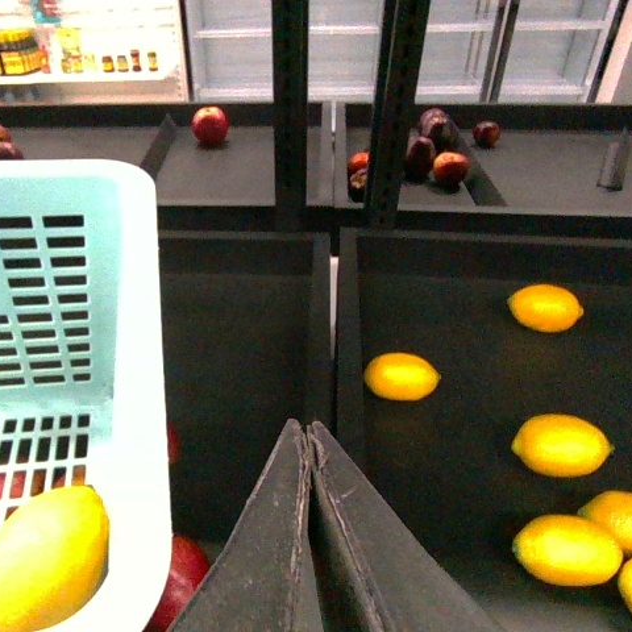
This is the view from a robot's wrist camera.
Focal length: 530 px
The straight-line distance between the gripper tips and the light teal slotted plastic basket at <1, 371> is 363 millimeters.
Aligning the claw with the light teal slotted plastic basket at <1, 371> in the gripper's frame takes 207 millimeters to the left and 163 millimeters down.
